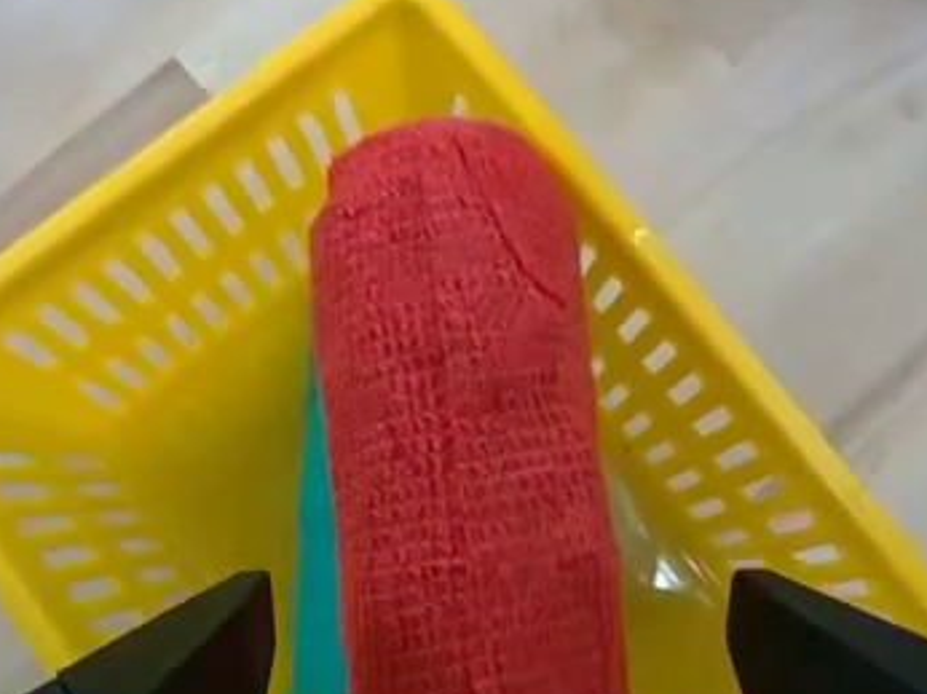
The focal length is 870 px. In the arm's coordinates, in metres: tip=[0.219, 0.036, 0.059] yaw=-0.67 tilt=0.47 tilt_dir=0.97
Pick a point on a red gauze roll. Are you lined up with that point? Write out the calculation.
Red gauze roll: pixel (462, 497)
Going straight down, the gripper lands at: (508, 602)
Gap right in the image ≈ -0.005 m
Gap up in the image ≈ 0.013 m
Image right, in the arm's axes = (cos(yaw), sin(yaw)) = (cos(-0.67), sin(-0.67)) = (0.784, -0.621)
Image up, in the arm's axes = (-sin(yaw), cos(yaw)) = (0.621, 0.784)
Move = gap right × image right + gap up × image up = -0.005 × (0.784, -0.621) + 0.013 × (0.621, 0.784) = (0.004, 0.013) m
Target = tip + move = (0.219, 0.036) + (0.004, 0.013) = (0.223, 0.049) m
Length of the move = √(0.004² + 0.013²) = 0.014 m
Lined up (within 0.02 m)? 0.014 < 0.02, so yes
